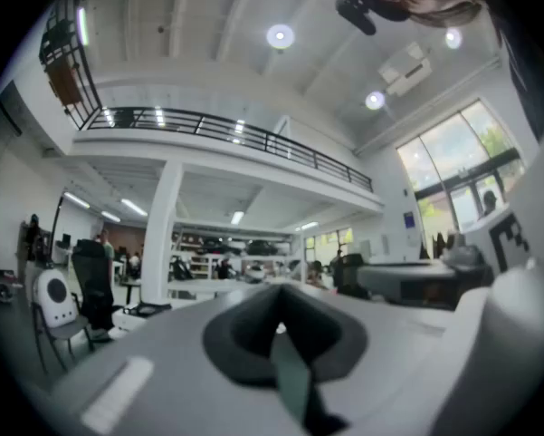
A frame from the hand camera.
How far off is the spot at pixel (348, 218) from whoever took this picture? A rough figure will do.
476 centimeters
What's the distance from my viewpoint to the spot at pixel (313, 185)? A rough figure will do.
248 centimeters
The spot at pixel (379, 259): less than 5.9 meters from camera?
yes
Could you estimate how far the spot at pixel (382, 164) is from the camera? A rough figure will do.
371 centimeters
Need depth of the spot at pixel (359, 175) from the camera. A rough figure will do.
391 centimeters
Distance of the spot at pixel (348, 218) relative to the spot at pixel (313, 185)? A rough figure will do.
318 centimeters
